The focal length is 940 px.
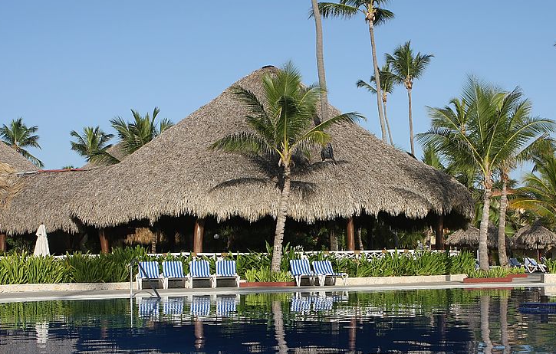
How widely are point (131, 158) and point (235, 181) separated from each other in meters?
5.46

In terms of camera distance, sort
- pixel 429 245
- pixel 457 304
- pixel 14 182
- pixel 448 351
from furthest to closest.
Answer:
pixel 429 245 → pixel 14 182 → pixel 457 304 → pixel 448 351

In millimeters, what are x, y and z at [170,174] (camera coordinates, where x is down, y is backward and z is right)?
(-78, -27463, -3137)

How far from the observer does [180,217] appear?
1296 inches

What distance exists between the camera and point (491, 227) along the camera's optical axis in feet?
154

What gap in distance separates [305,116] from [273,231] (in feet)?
33.9

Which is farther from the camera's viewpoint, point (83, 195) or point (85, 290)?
point (83, 195)

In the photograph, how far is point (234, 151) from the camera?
83.6 ft

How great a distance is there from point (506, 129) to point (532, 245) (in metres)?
22.0

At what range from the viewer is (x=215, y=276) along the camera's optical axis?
23.0m

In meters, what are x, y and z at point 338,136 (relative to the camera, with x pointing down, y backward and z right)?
(-1.33, -30.35, 1.97)

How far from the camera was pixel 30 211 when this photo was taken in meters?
31.4

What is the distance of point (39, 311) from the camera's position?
16.3m

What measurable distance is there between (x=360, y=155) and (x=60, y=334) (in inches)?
722

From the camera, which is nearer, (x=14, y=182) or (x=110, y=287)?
(x=110, y=287)

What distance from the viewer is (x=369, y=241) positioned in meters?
34.3

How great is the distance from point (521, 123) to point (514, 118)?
1.50 ft

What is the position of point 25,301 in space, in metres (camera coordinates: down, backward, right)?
(2.54, -19.16, -5.13)

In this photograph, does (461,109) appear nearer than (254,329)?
No

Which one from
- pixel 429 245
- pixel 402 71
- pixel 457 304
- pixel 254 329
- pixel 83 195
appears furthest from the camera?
pixel 402 71

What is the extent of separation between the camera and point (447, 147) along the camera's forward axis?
2882cm

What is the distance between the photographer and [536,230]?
47193mm

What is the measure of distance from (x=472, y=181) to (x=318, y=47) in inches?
497
